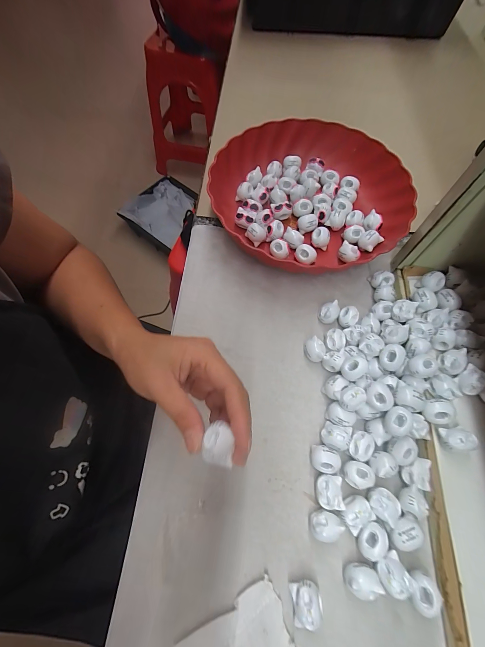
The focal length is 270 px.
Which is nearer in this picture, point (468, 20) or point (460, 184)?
point (460, 184)

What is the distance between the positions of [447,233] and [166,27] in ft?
4.36

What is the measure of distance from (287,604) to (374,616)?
68 mm

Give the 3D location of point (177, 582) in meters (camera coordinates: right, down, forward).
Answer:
(-0.051, 0.202, 0.213)

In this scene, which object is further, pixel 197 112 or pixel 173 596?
pixel 197 112

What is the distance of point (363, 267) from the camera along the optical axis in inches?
13.32

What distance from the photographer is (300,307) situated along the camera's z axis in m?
0.32

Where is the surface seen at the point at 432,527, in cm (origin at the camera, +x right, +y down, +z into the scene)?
(15.7, 16.9, 22.6)

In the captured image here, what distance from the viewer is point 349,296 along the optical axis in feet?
1.08

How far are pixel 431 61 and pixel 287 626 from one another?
86.2 centimetres

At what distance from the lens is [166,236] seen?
1.21 metres

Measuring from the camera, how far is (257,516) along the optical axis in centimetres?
23.4

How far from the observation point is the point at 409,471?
0.776 feet

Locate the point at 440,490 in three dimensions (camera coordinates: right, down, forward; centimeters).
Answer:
(16.7, 14.1, 23.0)

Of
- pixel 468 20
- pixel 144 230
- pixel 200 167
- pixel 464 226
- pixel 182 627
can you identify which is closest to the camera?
pixel 182 627

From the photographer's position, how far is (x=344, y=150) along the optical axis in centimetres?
38.4

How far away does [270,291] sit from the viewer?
330 millimetres

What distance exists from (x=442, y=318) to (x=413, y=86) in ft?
1.82

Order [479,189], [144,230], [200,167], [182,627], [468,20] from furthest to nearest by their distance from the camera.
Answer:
[200,167] → [144,230] → [468,20] → [479,189] → [182,627]

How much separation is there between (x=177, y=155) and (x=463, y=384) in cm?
147.7

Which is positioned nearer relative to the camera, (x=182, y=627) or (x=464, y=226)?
(x=182, y=627)

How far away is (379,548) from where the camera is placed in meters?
0.21

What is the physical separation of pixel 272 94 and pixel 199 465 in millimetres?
850
